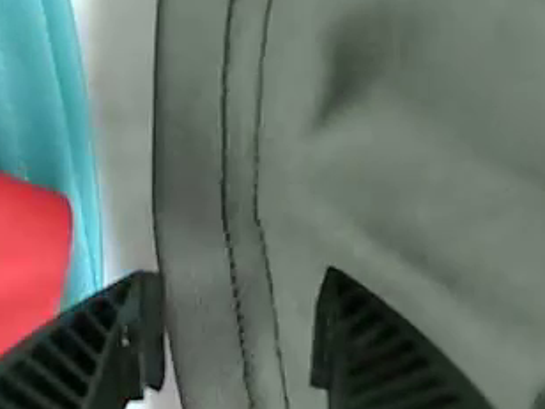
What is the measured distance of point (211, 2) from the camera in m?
0.14

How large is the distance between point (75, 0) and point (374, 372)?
0.08m

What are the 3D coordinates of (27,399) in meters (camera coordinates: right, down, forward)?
(-0.030, 0.024, 0.097)

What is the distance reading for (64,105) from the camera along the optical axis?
139 millimetres

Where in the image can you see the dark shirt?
(485, 77)

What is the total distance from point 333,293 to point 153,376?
0.099ft

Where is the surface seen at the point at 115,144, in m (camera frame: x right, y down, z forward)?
(-0.029, -0.011, 0.147)

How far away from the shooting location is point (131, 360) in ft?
0.38

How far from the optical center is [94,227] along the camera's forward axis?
15.0 centimetres

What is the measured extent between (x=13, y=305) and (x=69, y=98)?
0.123ft

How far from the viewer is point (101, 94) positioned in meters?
0.14

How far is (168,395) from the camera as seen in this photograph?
0.17m

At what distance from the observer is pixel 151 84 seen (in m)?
0.14

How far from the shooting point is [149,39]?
0.461ft
